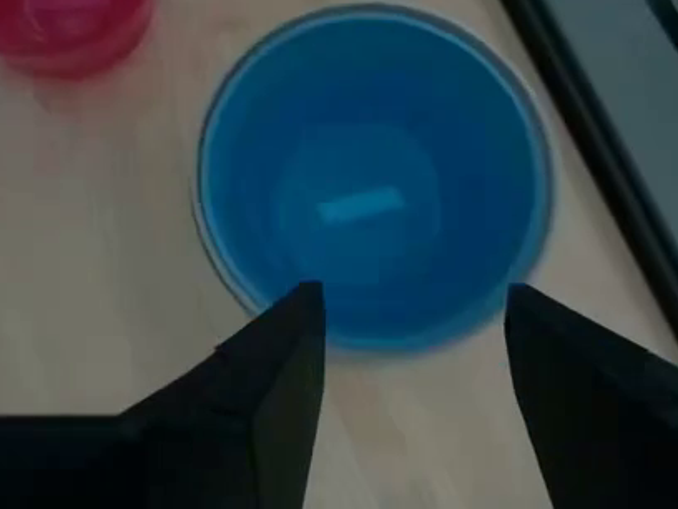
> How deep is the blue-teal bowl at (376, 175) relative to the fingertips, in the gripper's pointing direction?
Moving straight along its axis, the tool tip reaches the level of the blue-teal bowl at (376, 175) after 197 millimetres.
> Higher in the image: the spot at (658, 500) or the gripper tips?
In the image, the gripper tips appear higher than the spot at (658, 500).
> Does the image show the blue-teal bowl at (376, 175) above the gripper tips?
Yes.
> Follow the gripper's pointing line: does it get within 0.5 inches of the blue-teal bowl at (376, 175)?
no
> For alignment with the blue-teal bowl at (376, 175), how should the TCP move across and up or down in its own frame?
To line the gripper up with the blue-teal bowl at (376, 175) in its own frame, it should move 1 millimetre to the right and 32 millimetres down.
